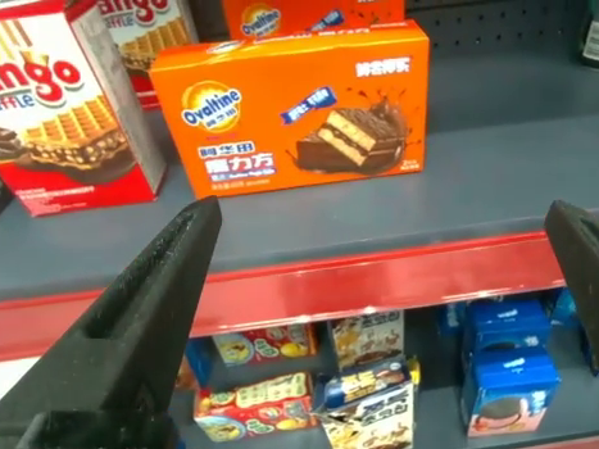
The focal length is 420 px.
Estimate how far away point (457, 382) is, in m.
0.62
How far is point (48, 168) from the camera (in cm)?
29.2
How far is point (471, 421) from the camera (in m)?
0.54
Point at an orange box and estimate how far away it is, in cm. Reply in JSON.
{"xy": [294, 109], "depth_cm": 27.6}
